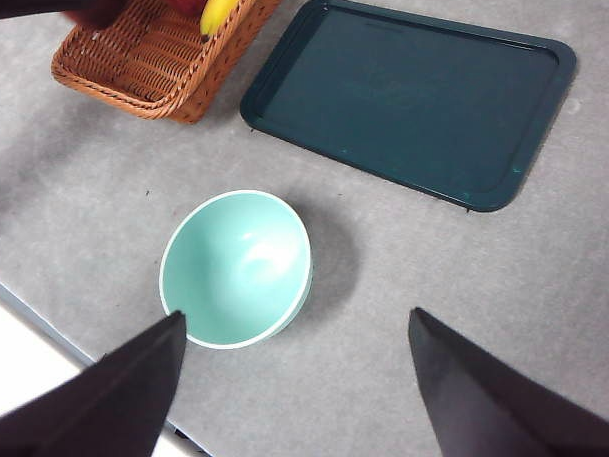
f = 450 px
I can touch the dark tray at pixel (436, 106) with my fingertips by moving 12cm to the right, 2cm up and 29cm forward.
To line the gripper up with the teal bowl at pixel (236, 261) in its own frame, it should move 5cm to the left and 11cm down.
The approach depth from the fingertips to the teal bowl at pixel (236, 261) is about 25cm.
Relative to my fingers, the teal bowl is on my left.
